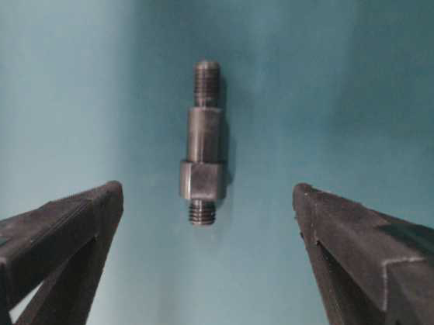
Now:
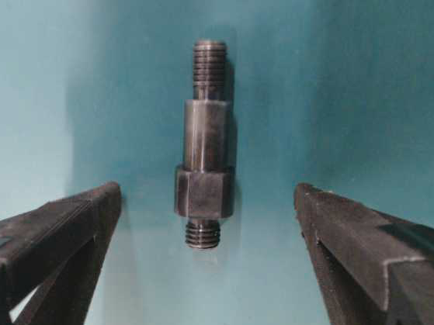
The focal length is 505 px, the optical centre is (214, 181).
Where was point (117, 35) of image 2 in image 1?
[135, 56]
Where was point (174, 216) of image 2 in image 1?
[178, 198]
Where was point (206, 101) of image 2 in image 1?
[205, 108]
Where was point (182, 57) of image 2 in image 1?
[185, 73]
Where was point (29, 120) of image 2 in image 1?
[65, 123]
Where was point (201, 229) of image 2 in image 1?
[201, 209]
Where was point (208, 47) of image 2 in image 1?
[205, 67]
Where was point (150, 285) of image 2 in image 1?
[159, 255]
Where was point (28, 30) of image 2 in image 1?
[65, 53]
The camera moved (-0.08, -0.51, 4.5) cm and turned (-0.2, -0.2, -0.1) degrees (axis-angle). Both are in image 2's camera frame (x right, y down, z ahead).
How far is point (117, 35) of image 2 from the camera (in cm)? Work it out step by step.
Same point in image 1: (135, 56)
Lens distortion: small
Without the rotation = (135, 56) rotated by (0.2, 0.2, 0.1) degrees = (137, 54)
Disparity in x = 137 − 117 = 20 px
Pixels from centre = 137 − 214 = -77 px
Depth = (focal length × move right − pixels from centre × move ahead) ÷ disparity = (505 × (-0.08) − (-77) × 4.5) ÷ 20 = (-40.4 − (-346.5)) ÷ 20 = 306.1 ÷ 20 = 15.3 cm
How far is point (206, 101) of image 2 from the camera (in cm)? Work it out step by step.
Same point in image 1: (205, 108)
Lens distortion: small
Without the rotation = (205, 108) rotated by (0.2, 0.2, 0.1) degrees = (207, 106)
Disparity in y = 106 − 101 = 5 px, too small to triangulate
Estimated depth ≈ 15.2 cm
